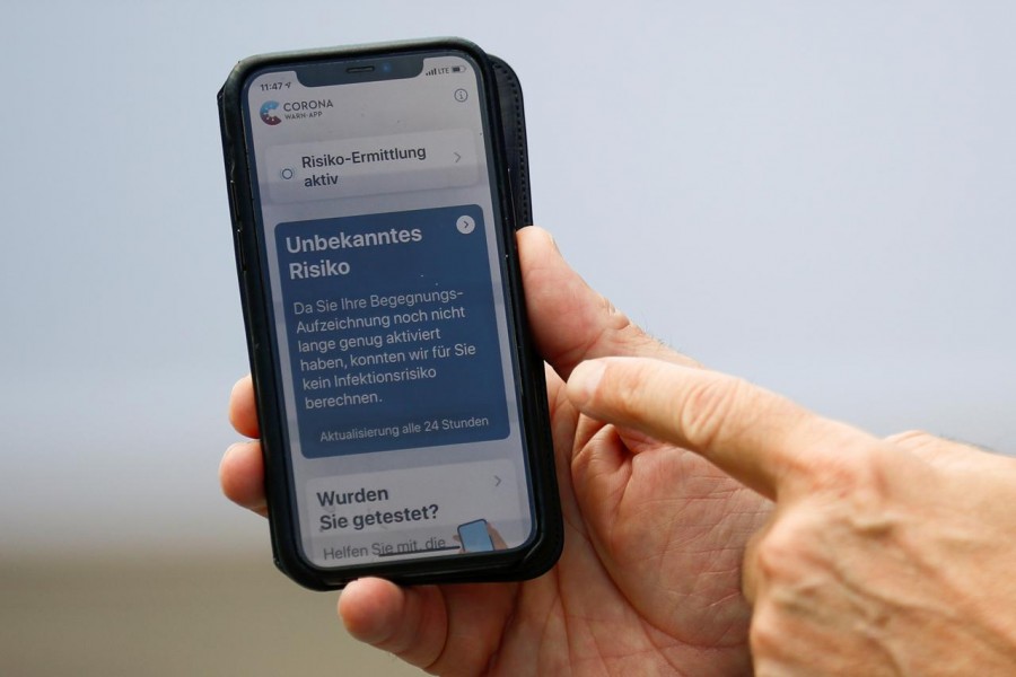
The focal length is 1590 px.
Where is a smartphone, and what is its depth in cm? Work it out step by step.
Pixel: (391, 310)
Opposite edges: (355, 49), (427, 581)
Size in pixels = sqrt((427 - 355)**2 + (581 - 49)**2) = 537 px
Actual size ~ 14.9 cm
Distance = focal length * actual size / size in pixels = 1590 * 14.9 / 537 = 44.1 cm
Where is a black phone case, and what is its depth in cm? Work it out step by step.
Pixel: (530, 359)
Opposite edges: (353, 47), (435, 580)
Size in pixels = sqrt((435 - 353)**2 + (580 - 47)**2) = 539 px
Actual size ~ 15.0 cm
Distance = focal length * actual size / size in pixels = 1590 * 15.0 / 539 = 44.2 cm
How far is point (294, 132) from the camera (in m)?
0.444
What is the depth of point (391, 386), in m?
0.439
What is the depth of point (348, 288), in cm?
44.0
